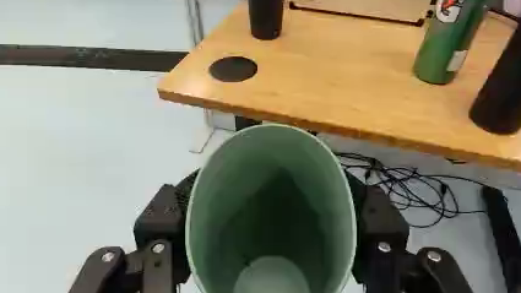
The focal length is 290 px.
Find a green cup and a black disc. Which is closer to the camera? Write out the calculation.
Green cup: pixel (271, 237), depth ~ 21.3 cm
Black disc: pixel (231, 70), depth ~ 56.0 cm
Depths: 21.3 < 56.0
Closer: green cup
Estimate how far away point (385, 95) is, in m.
0.505
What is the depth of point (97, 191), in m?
1.165
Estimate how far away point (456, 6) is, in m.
0.443
